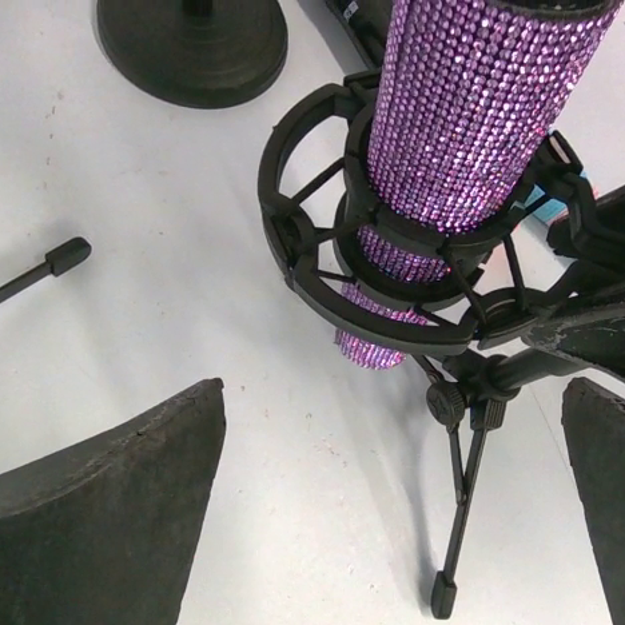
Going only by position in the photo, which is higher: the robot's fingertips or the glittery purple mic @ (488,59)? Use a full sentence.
The glittery purple mic @ (488,59) is higher in the photo.
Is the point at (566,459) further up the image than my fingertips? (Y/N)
N.
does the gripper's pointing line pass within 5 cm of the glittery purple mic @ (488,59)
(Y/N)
N
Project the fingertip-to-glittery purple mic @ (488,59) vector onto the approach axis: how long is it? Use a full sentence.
Looking down the gripper's axis, the fingertips are behind the glittery purple mic @ (488,59) by 2.2 cm.
